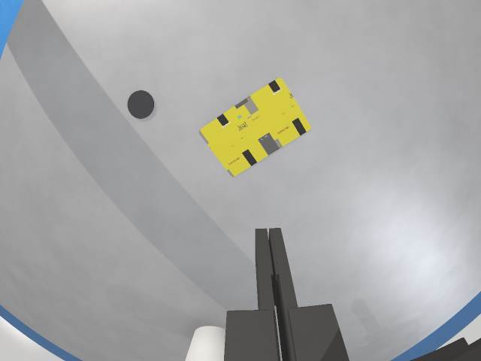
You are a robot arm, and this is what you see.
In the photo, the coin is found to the left of the gripper.
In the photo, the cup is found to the left of the gripper.
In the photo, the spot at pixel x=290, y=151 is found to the right of the gripper.
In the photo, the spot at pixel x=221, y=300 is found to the left of the gripper.
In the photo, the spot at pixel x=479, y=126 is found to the right of the gripper.
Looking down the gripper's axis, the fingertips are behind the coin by 4.3 in.
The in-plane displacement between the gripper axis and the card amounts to 0.1 in left and 1.5 in up.
